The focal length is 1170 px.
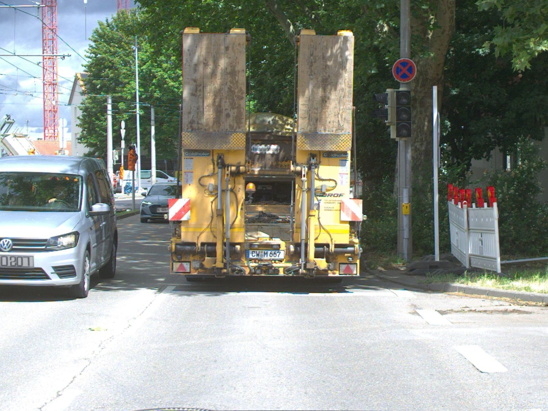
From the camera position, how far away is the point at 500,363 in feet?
32.0

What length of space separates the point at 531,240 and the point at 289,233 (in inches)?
262

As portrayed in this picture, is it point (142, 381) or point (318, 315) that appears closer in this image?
point (142, 381)

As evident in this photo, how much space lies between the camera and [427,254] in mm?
20702

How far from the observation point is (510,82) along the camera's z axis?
27.1 meters

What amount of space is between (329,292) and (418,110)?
5.45m

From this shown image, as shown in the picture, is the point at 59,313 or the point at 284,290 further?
the point at 284,290

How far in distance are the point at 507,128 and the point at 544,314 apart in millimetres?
12056

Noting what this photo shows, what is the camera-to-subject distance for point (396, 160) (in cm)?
2782

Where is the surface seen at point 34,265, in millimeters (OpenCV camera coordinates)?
(-2963, 740, 14516)

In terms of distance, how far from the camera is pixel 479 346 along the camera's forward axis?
10.7 metres

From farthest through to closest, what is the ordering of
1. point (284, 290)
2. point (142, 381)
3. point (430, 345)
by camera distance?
point (284, 290) > point (430, 345) > point (142, 381)

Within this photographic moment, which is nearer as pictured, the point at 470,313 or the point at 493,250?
the point at 470,313

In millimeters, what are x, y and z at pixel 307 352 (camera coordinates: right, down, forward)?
(292, 1286, 10300)

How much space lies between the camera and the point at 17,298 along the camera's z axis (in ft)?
47.3

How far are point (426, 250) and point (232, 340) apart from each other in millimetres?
10460

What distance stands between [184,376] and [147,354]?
1.20 meters

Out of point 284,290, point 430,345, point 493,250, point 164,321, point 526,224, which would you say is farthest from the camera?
point 526,224

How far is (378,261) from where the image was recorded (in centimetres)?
2021

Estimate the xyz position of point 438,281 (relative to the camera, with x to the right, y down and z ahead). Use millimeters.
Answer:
(2333, 1069, 16658)

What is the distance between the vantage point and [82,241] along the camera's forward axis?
49.5 feet

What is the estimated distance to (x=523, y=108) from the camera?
79.1 feet

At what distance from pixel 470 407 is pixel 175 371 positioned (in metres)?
2.56
